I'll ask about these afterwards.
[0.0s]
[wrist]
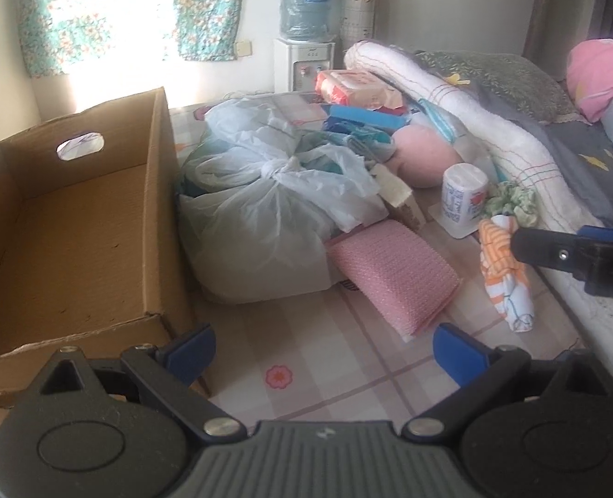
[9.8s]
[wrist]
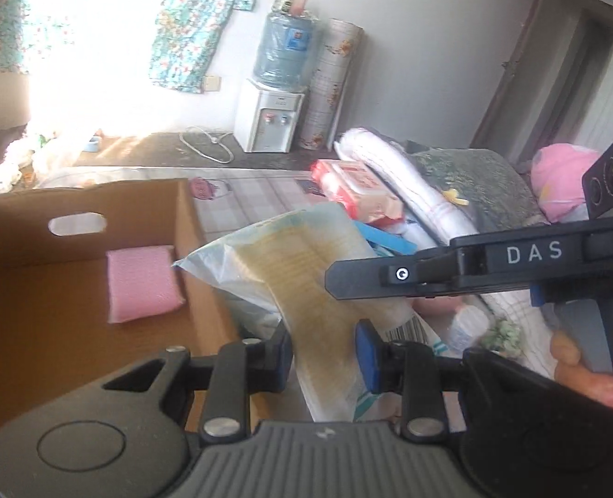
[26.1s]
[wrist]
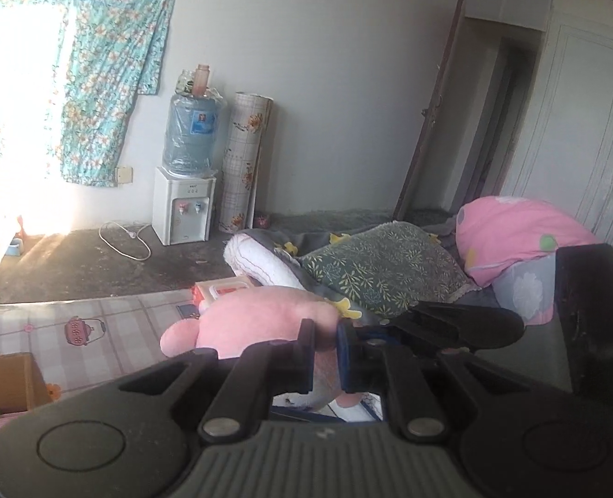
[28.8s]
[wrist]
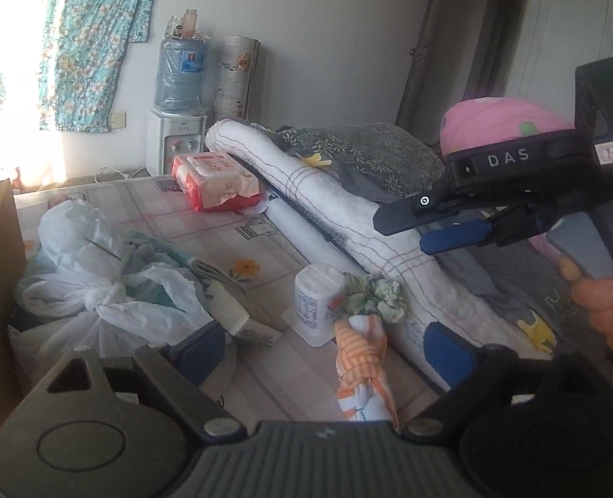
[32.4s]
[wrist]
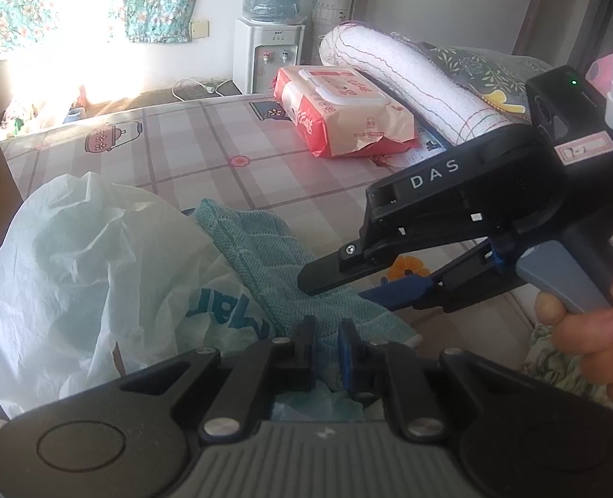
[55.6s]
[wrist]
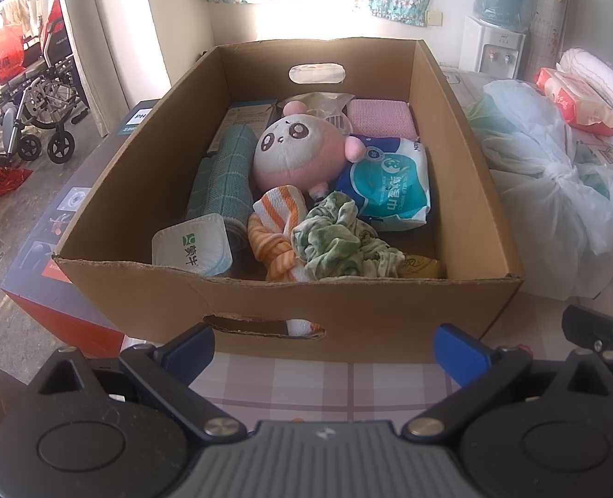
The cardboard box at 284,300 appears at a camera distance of 16.9 cm.
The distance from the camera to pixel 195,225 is 24.8 cm.
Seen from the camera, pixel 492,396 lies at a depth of 6.4 cm.
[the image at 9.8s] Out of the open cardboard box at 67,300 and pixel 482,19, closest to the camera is the open cardboard box at 67,300.
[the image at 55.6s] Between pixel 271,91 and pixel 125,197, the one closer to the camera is pixel 125,197.
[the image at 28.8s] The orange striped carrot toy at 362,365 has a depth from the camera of 28.4 cm.
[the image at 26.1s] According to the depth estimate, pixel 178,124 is 147.8 cm from the camera.
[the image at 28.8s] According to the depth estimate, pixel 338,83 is 216.3 cm from the camera.
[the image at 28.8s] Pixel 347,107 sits 231.7 cm from the camera.
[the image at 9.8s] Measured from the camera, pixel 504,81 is 198.5 cm away.
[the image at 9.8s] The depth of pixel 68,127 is 139.2 cm.
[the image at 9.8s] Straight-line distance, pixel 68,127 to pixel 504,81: 275.8 cm.
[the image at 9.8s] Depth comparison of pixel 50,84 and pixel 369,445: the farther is pixel 50,84.
